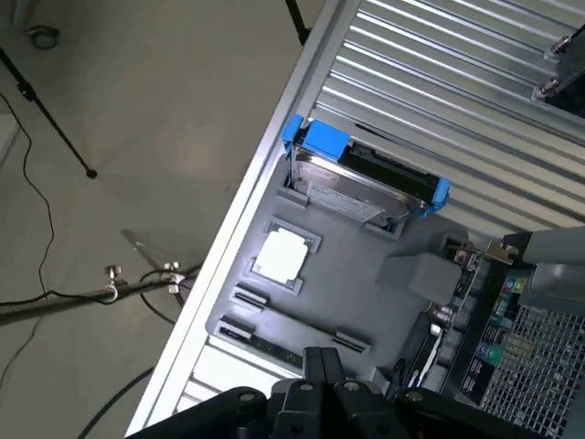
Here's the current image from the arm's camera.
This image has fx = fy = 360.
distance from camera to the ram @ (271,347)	36.0 cm.
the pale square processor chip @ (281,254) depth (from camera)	36.3 cm.
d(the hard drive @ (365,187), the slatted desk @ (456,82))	24.8 cm.
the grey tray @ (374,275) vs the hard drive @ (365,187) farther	The grey tray.
